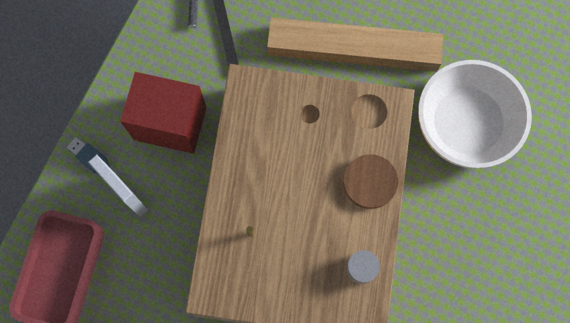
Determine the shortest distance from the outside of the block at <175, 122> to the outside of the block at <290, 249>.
2 cm

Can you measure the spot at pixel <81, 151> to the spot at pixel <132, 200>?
9 cm

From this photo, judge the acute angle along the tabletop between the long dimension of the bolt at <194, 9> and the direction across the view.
89°

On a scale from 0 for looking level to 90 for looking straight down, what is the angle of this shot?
76°

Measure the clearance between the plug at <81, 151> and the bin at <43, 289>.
4 cm

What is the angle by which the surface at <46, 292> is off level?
0°

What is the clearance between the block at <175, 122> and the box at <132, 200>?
3 cm

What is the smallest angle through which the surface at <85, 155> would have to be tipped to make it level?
0°

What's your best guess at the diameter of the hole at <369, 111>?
3 cm

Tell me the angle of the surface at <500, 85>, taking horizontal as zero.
58°

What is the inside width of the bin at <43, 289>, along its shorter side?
4 cm

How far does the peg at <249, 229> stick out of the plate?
2 cm

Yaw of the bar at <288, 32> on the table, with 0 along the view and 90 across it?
84°

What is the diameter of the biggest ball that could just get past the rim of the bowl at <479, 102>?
9 cm

